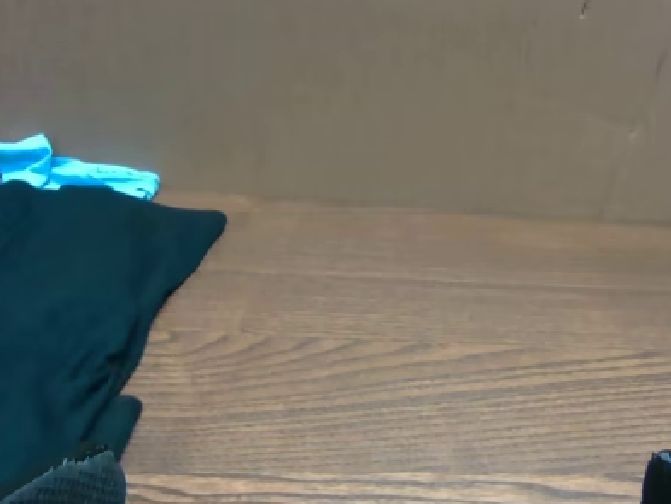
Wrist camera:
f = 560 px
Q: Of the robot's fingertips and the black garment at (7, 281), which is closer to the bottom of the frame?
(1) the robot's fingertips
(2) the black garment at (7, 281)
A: (1)
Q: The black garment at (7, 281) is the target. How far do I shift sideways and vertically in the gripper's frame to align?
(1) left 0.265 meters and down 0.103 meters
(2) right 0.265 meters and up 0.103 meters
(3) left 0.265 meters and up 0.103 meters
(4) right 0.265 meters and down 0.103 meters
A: (1)
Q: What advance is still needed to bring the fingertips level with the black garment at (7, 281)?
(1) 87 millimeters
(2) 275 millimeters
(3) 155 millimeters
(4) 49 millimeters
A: (2)
